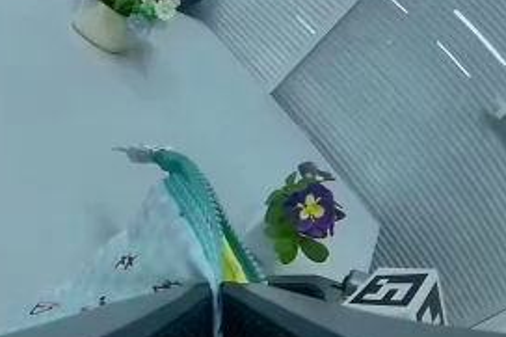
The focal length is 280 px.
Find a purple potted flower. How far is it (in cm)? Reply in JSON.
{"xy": [304, 213], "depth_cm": 31.5}
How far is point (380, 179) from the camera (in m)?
0.807
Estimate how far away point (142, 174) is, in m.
0.371
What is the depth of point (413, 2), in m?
0.686
